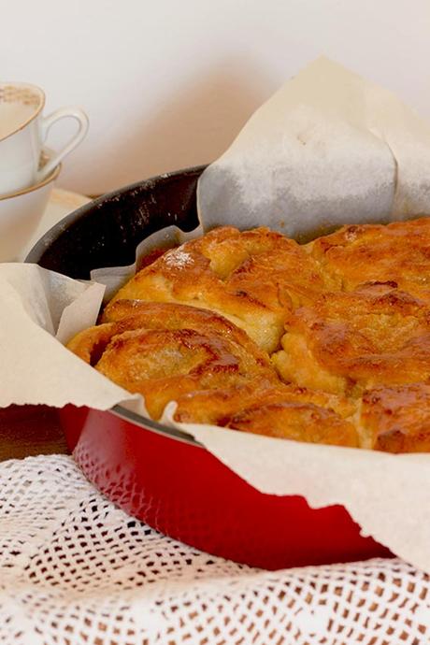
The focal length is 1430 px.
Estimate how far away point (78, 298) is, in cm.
64.8
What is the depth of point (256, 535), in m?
0.56
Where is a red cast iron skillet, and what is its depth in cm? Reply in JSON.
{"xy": [167, 452], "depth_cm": 55.4}
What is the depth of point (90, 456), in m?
0.60
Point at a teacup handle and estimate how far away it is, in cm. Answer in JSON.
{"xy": [72, 141], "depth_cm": 77.8}
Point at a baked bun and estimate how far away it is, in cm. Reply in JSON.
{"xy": [235, 279], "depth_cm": 67.3}
